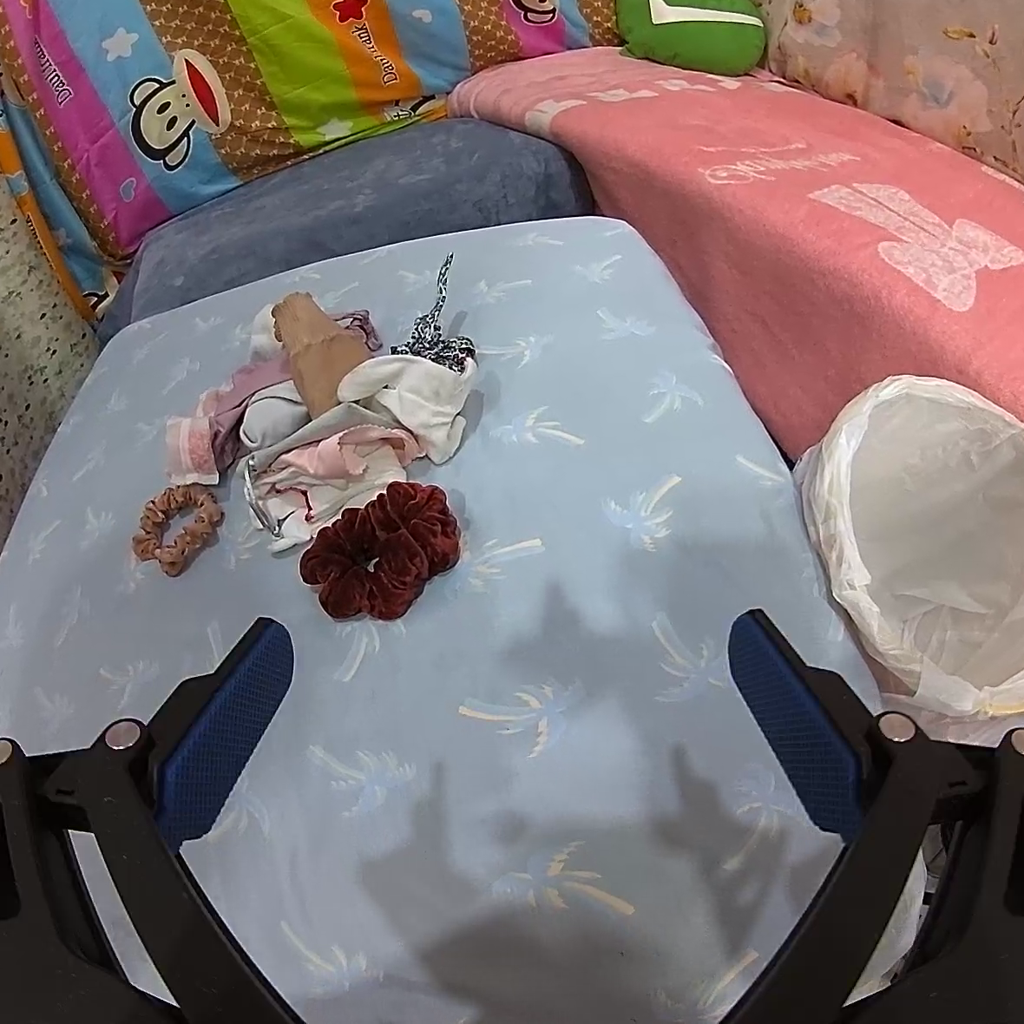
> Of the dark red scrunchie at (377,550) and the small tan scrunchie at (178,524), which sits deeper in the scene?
small tan scrunchie
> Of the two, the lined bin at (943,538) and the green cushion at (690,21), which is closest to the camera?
lined bin
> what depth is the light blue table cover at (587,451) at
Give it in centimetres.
32.3
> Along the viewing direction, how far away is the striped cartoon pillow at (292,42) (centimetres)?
65.2
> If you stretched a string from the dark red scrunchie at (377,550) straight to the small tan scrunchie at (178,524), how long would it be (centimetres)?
17.6
